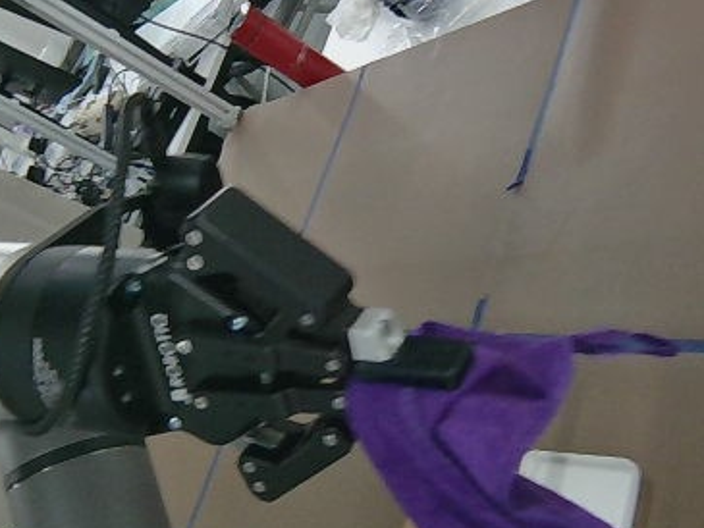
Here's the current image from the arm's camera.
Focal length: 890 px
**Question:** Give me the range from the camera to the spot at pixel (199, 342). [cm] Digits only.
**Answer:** 32.9

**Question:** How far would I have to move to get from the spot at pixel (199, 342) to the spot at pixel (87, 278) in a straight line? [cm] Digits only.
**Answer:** 6.2

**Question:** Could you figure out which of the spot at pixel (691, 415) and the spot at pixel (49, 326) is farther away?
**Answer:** spot at pixel (691, 415)

